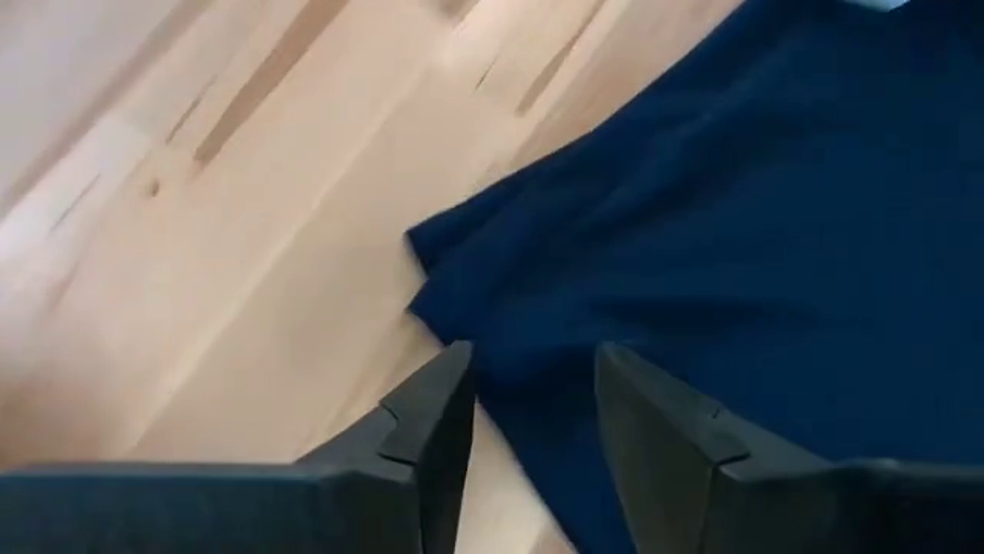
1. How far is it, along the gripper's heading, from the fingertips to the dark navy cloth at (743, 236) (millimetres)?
104 millimeters
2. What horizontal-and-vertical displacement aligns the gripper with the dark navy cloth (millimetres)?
93 millimeters to the right; 3 millimeters up
